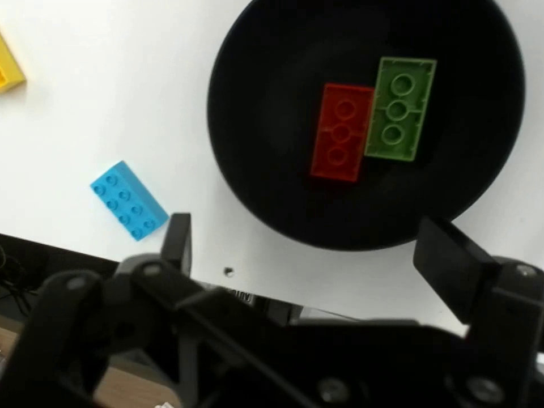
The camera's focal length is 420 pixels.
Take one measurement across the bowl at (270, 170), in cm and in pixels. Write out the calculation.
Actual size ≈ 17.1 cm
Edges: (208, 125), (519, 125)
Apparent size = 519 − 208 = 311 px
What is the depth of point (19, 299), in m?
1.569
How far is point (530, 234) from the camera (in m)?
0.303
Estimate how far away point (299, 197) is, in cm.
29.8
